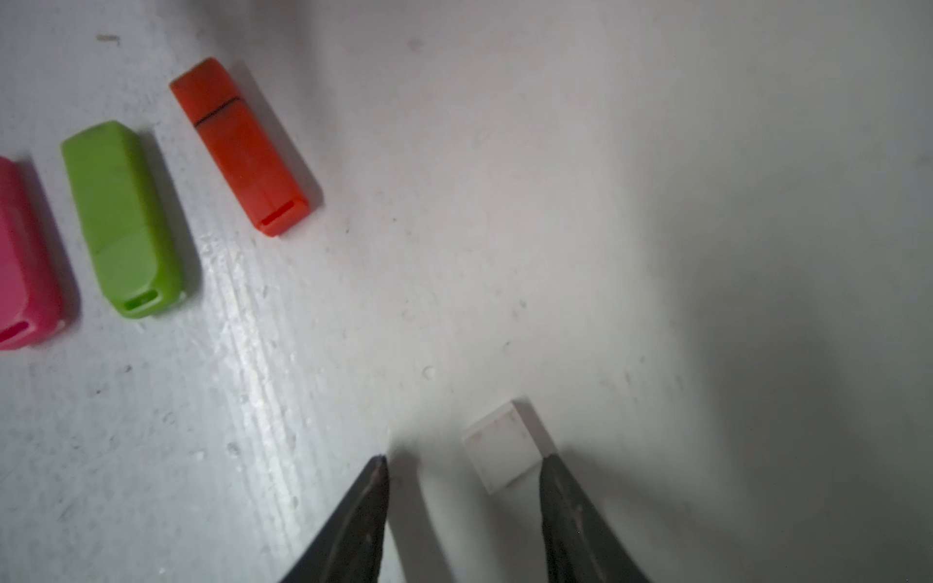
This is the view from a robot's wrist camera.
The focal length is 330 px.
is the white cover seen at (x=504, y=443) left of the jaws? No.
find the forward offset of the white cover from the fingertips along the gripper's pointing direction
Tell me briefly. Roughly 0.5 cm ahead of the tips.
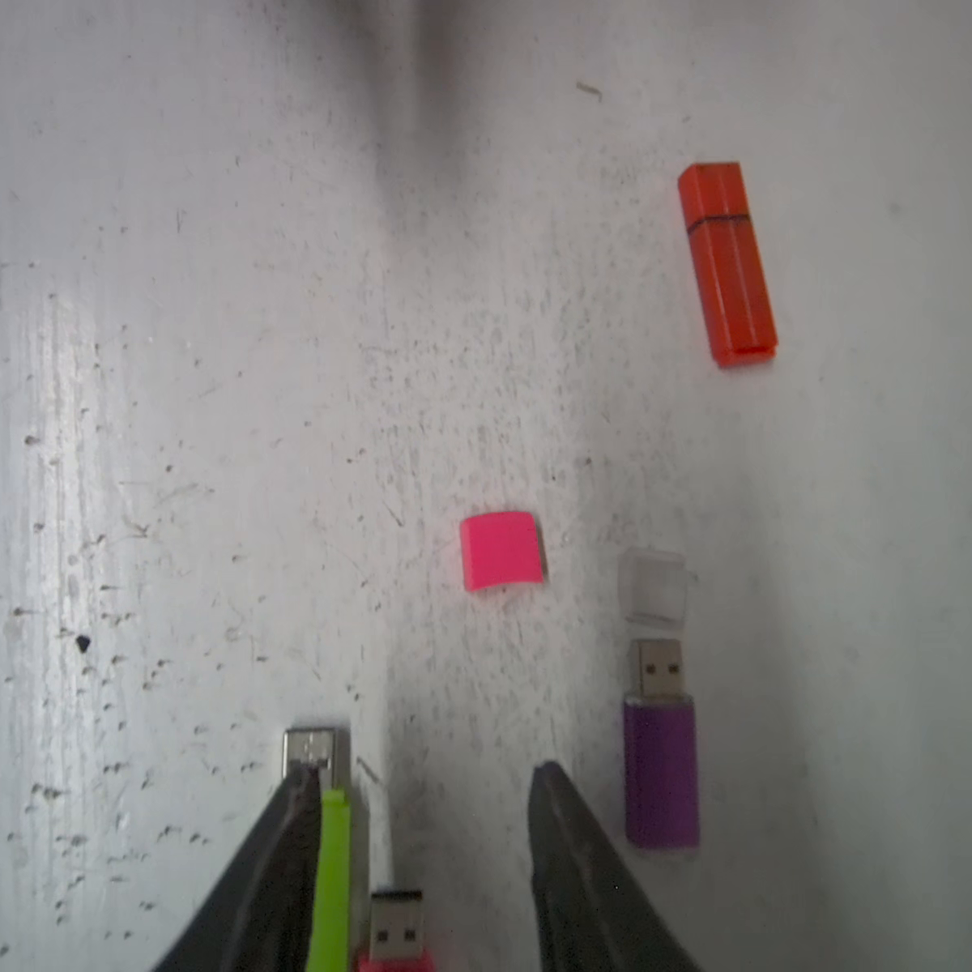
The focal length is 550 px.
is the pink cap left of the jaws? No.
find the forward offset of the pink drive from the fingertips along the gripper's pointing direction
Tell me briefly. Roughly 0.5 cm ahead of the tips.
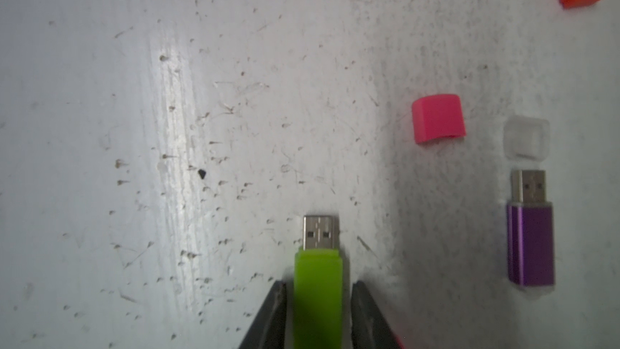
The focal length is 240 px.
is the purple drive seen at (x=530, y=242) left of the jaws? No.
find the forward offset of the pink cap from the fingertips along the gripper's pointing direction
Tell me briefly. Roughly 3.2 cm ahead of the tips.
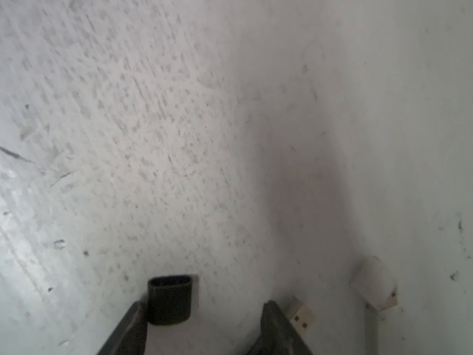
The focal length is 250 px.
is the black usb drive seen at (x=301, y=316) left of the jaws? No.
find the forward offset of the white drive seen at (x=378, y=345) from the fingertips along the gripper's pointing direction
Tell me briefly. Roughly 1.5 cm ahead of the tips.
